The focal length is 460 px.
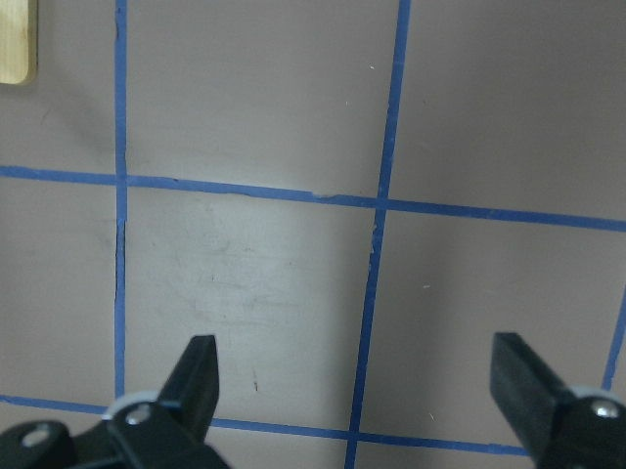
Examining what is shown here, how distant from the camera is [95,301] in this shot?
1.442ft

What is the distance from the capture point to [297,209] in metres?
0.416

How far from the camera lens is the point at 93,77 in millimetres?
398

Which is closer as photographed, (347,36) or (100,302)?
(347,36)

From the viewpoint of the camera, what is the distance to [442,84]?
0.391 m

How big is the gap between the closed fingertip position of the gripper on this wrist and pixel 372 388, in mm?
314

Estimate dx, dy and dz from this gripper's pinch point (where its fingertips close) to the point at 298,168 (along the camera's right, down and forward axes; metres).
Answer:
(-0.031, -0.096, 0.249)

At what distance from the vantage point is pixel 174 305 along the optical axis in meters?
0.438

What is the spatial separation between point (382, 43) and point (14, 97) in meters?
0.327

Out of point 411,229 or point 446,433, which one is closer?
point 411,229

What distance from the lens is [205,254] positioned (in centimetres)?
42.7

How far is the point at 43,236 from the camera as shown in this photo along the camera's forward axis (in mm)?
428

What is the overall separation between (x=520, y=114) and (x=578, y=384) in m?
0.265

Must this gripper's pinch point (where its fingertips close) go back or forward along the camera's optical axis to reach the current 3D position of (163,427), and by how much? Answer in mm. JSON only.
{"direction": "back", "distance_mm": 64}

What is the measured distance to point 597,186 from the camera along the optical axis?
0.404 metres

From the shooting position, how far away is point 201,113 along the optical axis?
15.81 inches

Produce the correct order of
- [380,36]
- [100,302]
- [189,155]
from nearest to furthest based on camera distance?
[380,36] → [189,155] → [100,302]

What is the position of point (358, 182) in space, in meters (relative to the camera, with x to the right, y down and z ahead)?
(0.033, -0.045, 0.409)

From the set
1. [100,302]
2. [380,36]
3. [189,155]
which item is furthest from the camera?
[100,302]

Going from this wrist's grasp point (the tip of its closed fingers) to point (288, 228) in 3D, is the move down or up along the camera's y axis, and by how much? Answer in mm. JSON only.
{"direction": "up", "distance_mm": 43}

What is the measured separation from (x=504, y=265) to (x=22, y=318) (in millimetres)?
464

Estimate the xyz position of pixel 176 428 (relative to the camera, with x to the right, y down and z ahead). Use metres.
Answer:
(-0.030, 0.041, 0.095)

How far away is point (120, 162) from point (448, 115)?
0.963 ft

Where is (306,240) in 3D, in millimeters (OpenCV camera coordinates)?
(-13, 7, 422)

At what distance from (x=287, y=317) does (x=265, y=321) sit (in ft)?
0.070

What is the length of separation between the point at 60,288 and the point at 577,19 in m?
0.521
